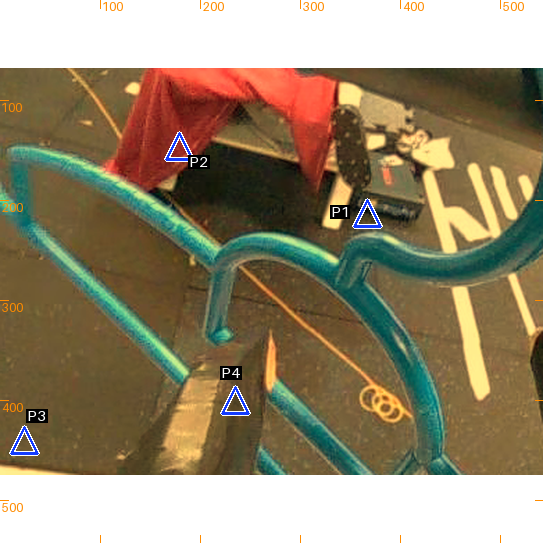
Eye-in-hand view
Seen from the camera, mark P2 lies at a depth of 119.9 centimetres.
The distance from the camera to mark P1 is 153.4 centimetres.
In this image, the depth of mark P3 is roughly 91.3 centimetres.
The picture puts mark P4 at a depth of 8.0 centimetres.
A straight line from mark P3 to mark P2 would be 62.5 centimetres long.
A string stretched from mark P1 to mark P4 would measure 149.0 centimetres.
